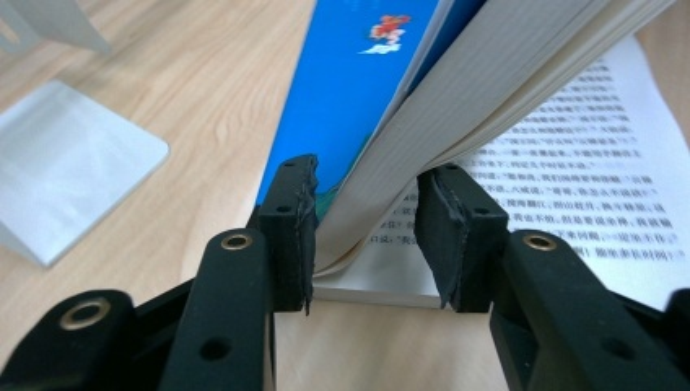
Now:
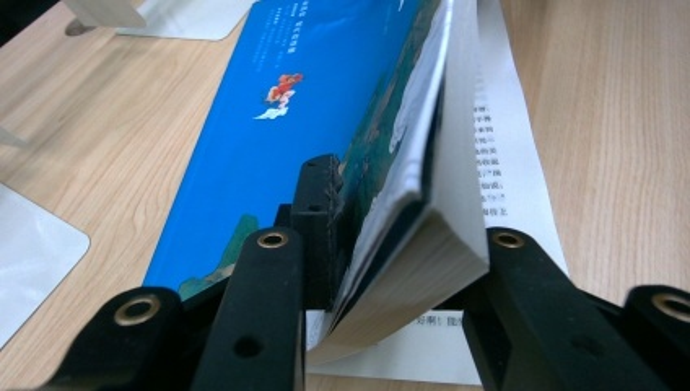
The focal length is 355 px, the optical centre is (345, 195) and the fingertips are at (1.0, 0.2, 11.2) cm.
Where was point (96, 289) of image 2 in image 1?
[179, 192]
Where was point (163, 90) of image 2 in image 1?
[241, 19]
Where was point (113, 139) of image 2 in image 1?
[188, 58]
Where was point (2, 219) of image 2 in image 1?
[75, 121]
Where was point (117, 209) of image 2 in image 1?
[198, 121]
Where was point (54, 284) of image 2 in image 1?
[133, 183]
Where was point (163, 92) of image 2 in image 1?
[241, 20]
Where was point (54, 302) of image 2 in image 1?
[134, 201]
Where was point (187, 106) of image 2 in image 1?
[268, 35]
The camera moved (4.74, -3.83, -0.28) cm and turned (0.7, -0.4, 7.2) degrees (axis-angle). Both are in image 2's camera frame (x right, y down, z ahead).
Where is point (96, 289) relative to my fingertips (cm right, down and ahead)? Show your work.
In image 1: (179, 192)
Lens distortion: small
With the camera's turn undone = (179, 192) rotated by (-0.7, 0.4, -7.2) degrees = (183, 217)
Parallax in x = 183 − 96 = 87 px
Pixels from centre = 183 − 345 = -162 px
Depth = (focal length × move right − pixels from centre × move ahead) / parallax = (355 × 4.74 − (-162) × (-0.28)) / 87 = (1682.7 − 45.36) / 87 = 1637.34 / 87 = 18.8 cm
Right of the camera ≈ -13.4 cm
Down from the camera ≈ 5.0 cm
Offset = (right, down, depth) − fingertips = (-13.4, 5.0, 18.8) − (1.0, 0.2, 11.2) = (-14.4, 4.8, 7.6) cm
Would the fingertips close on that exact spot? no
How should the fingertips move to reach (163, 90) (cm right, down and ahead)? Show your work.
In image 1: (241, 19)
Lens distortion: small
With the camera's turn undone = (241, 19) rotated by (-0.7, 0.4, -7.2) degrees = (223, 39)
Parallax in x = 223 − 163 = 60 px
Pixels from centre = 223 − 345 = -122 px
Depth = (focal length × move right − pixels from centre × move ahead) / parallax = (355 × 4.74 − (-122) × (-0.28)) / 60 = (1682.7 − 34.16) / 60 = 1648.54 / 60 = 27.5 cm
Right of the camera = (x − centre x) × depth / focal length = (163 − 345) × 27.5 / 355 = -14.1 cm
Down from the camera = (y − centre y) × depth / focal length = (90 − 195) × 27.5 / 355 = -8.1 cm
Offset = (right, down, depth) − fingertips = (-14.1, -8.1, 27.5) − (1.0, 0.2, 11.2) = (-15.1, -8.3, 16.3) cm
Would the fingertips close on that exact spot? no
